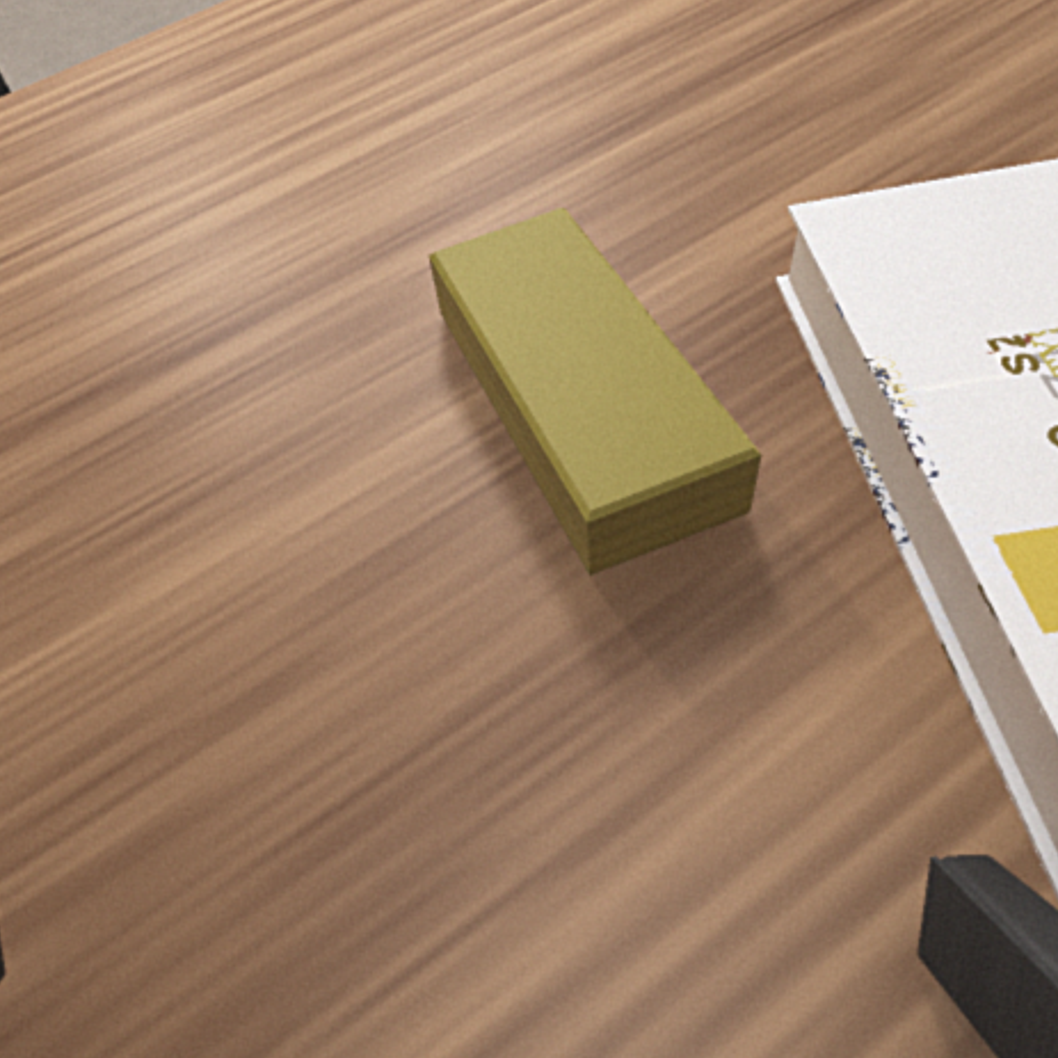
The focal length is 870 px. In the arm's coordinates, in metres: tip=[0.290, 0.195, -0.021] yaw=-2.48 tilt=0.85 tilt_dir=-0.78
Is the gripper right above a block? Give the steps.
Block: pixel (592, 391)
Going straight down, the gripper lands at: (482, 942)
Offset right in the image ≈ 0.022 m
Offset up in the image ≈ 0.082 m
Image right, in the arm's axes = (cos(yaw), sin(yaw)) = (cos(-2.48), sin(-2.48)) = (-0.789, -0.614)
Image up, in the arm's axes = (-sin(yaw), cos(yaw)) = (0.614, -0.789)
Move = offset right * image right + offset up * image up = 0.022 * (-0.789, -0.614) + 0.082 * (0.614, -0.789) = (0.033, -0.078) m
Target = tip + move = (0.290, 0.195) + (0.033, -0.078) = (0.323, 0.117) m
Length of the move = sqrt(0.033^2 + (-0.078)^2) = 0.085 m
Lined up (within 0.02 m)? 0.085 >= 0.02, so no
